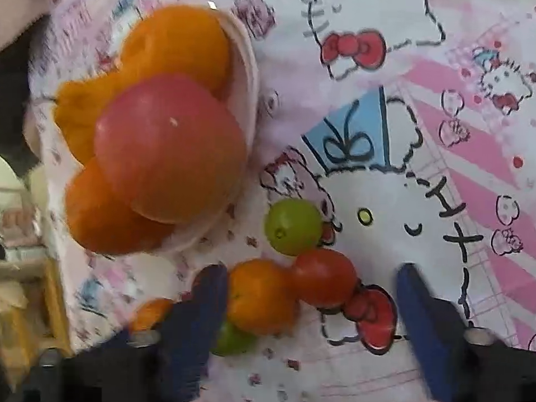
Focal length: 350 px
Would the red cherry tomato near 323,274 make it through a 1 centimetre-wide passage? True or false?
false
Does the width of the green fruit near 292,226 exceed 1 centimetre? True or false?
true
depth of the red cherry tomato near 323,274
162 millimetres
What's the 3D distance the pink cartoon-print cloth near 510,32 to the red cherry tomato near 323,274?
152 millimetres
